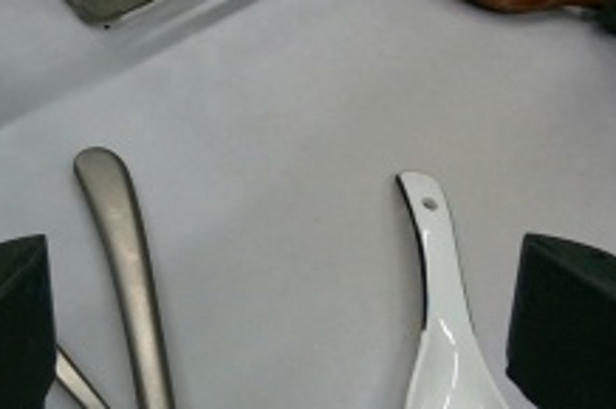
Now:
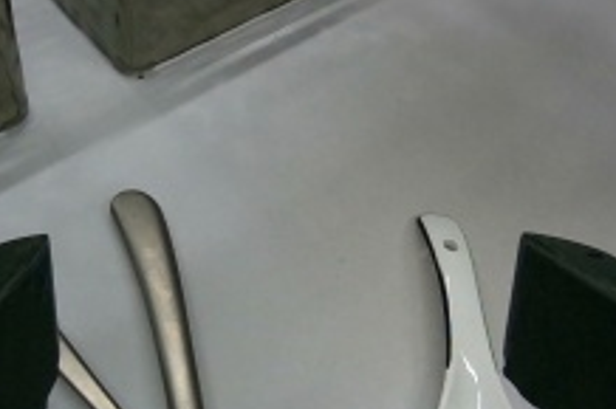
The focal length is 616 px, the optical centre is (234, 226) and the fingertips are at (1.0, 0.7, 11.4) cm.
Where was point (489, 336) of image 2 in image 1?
[467, 298]
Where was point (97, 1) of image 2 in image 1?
out of view
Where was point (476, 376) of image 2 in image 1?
[452, 339]
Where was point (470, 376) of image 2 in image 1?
[447, 339]
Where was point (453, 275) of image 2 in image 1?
[431, 235]
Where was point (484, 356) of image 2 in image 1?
[461, 320]
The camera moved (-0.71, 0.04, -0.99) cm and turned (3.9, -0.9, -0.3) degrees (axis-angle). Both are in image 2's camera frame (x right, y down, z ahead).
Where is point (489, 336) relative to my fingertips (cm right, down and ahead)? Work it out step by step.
Match in image 1: (467, 298)
Lens distortion: small, but the parallax is too slight for a reliable depth
Depth by eye ≈ 21.8 cm
Right of the camera = (x - centre x) · depth / focal length = (489 - 234) · 21.8 / 616 = 9.0 cm
Down from the camera = (y - centre y) · depth / focal length = (336 - 226) · 21.8 / 616 = 3.9 cm
Offset = (right, down, depth) - fingertips = (9.0, 3.9, 21.8) - (1.0, 0.7, 11.4) = (8.0, 3.2, 10.4) cm
Between the fingers? no
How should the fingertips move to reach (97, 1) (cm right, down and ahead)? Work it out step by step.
Match in image 1: out of view, so can't triangulate
Depth by eye ≈ 24.7 cm
Right of the camera = (x - centre x) · depth / focal length = (97 - 234) · 24.7 / 616 = -5.5 cm
Down from the camera = (y - centre y) · depth / focal length = (1 - 226) · 24.7 / 616 = -9.0 cm
Offset = (right, down, depth) - fingertips = (-5.5, -9.0, 24.7) - (1.0, 0.7, 11.4) = (-6.5, -9.7, 13.3) cm
Between the fingers? no
